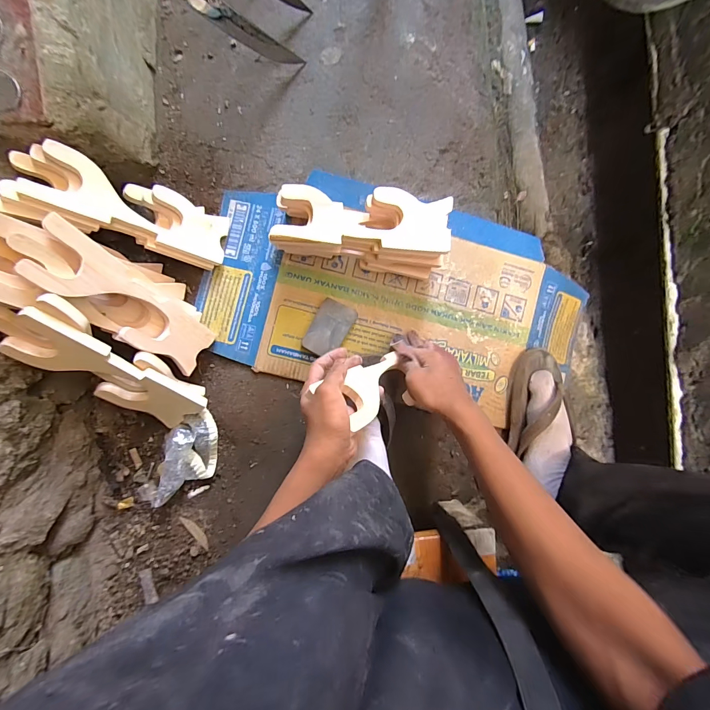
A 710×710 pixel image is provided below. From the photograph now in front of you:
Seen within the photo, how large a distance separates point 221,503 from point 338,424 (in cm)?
28.7

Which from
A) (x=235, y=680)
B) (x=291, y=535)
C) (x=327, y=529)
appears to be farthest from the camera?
(x=327, y=529)

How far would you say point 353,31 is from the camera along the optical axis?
535mm

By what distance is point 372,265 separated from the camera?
1.646 ft

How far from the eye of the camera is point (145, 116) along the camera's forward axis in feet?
1.532

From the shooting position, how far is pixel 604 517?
427 millimetres

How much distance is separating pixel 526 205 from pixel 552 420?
47.7cm

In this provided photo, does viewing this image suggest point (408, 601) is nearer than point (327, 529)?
No

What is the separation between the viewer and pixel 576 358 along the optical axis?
2.427 feet

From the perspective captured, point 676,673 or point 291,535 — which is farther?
point 676,673

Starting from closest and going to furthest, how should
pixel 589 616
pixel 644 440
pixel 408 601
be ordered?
1. pixel 589 616
2. pixel 408 601
3. pixel 644 440

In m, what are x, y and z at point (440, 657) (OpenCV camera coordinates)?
(0.059, 0.212, 0.253)

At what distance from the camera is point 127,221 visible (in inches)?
16.32

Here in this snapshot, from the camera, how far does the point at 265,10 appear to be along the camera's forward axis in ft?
1.701

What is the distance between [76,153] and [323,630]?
518mm

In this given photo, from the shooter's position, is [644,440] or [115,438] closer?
[115,438]

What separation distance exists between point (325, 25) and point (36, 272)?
550mm

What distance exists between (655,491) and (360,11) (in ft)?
2.534

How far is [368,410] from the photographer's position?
15.21 inches

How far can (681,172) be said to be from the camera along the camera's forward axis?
54.7cm

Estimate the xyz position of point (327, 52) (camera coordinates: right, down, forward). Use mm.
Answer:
(-46, -472, 529)

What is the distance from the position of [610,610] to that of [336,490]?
21.3 cm

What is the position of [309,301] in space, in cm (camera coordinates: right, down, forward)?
(-7.0, -8.0, 51.1)
